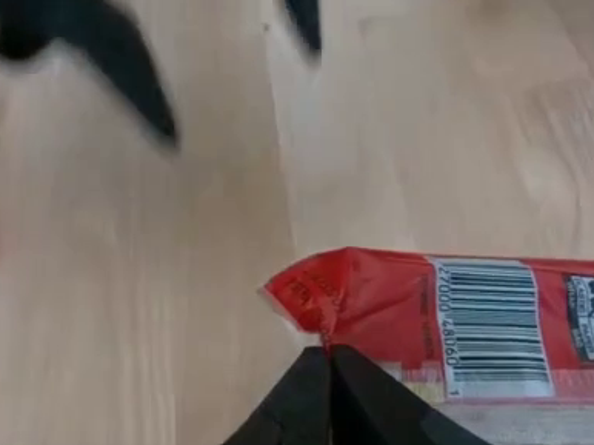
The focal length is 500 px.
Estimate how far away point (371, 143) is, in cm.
21.4
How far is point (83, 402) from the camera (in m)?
0.18
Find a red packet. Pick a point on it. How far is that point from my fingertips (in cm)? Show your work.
Where the fingertips would meet: pixel (323, 364), depth ≈ 10.9 cm
Red packet: pixel (554, 331), depth ≈ 12.5 cm
Forward = object depth - fingertip depth = 12.5 - 10.9 = 1.6 cm
Right of the fingertips ≈ 6.0 cm
Down from the fingertips ≈ -0.5 cm
Distance = sqrt(forward^2 + right^2 + down^2) = sqrt(1.6^2 + 6.0^2 + (-0.5)^2) = 6.2 cm
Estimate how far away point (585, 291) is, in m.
0.13
